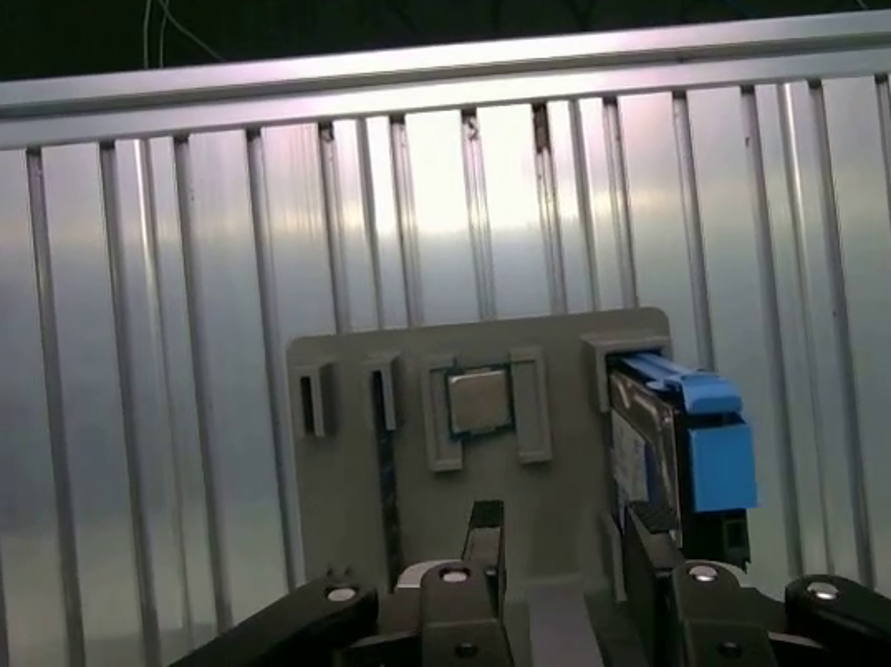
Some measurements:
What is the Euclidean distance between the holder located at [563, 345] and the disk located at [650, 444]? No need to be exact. 12 centimeters.
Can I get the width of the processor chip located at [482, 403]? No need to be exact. 3 centimeters.
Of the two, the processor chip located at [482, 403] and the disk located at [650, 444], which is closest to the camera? The disk.
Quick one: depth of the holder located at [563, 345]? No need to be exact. 36 centimeters.
